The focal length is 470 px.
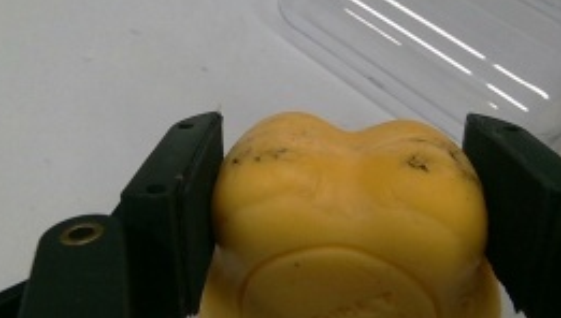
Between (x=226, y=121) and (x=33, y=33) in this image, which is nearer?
(x=226, y=121)

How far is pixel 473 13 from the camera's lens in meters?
0.201

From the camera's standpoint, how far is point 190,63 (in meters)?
0.187

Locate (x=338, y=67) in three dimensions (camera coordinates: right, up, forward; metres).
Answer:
(0.024, 0.037, 0.186)

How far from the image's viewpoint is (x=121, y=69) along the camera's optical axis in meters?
0.186

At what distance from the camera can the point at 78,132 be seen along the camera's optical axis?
0.564 ft

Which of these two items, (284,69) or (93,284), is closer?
(93,284)

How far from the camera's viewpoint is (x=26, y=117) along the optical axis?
0.175 metres

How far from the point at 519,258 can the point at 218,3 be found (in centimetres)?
16.8

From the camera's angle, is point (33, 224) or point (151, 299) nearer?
point (151, 299)

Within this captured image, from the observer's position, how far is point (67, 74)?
0.605 ft

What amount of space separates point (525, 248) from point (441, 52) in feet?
0.439

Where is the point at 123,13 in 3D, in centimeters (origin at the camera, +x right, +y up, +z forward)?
(-6.7, 6.3, 20.1)

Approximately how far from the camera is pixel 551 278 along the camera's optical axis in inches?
2.78

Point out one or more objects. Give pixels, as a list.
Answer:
- soap (353,237)

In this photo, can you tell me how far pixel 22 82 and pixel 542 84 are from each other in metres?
0.205

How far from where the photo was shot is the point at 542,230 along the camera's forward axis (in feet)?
0.230

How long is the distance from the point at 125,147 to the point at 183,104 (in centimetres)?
2.6
